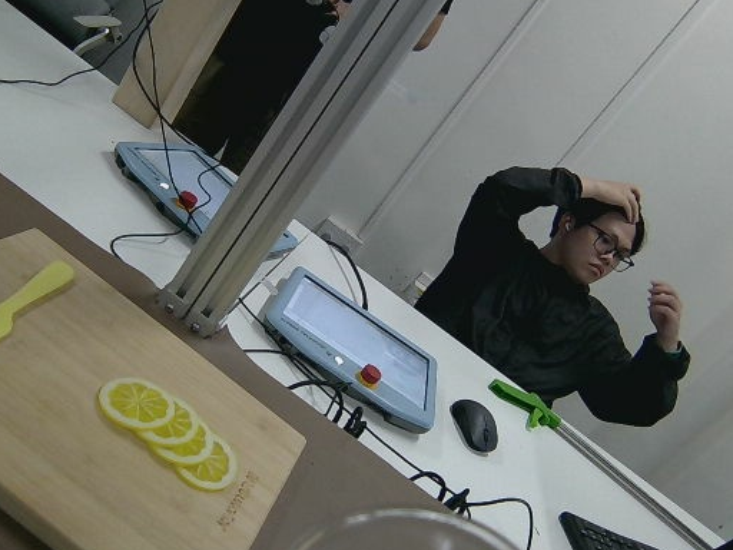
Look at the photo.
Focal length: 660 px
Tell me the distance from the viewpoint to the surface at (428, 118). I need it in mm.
2468 millimeters

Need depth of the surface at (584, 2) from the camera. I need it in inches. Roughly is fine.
89 inches

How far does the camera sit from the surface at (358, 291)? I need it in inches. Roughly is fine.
49 inches

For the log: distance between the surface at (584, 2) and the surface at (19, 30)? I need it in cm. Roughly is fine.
179 centimeters

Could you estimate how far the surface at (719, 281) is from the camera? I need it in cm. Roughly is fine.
250 centimeters

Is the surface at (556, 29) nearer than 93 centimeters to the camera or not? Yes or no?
No

